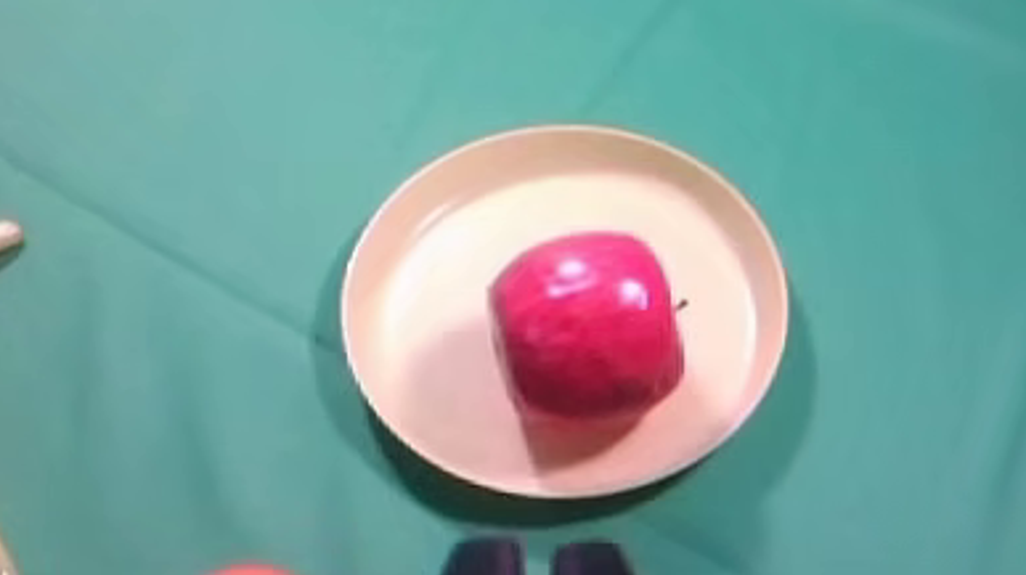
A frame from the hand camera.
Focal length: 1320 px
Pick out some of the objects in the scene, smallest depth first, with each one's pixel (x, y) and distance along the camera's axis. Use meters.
1. red apple: [584, 324]; 0.474 m
2. white plate: [414, 324]; 0.558 m

